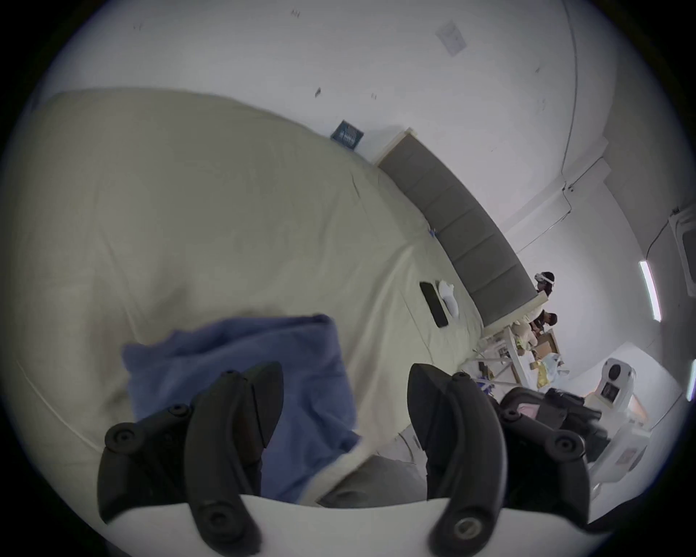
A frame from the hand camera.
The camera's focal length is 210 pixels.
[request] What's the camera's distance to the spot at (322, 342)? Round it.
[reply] 23 cm
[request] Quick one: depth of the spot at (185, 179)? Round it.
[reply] 25 cm
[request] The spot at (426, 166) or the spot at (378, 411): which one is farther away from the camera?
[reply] The spot at (426, 166)
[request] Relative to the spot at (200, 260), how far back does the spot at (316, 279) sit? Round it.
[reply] 12 cm
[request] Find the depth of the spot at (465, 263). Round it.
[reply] 83 cm
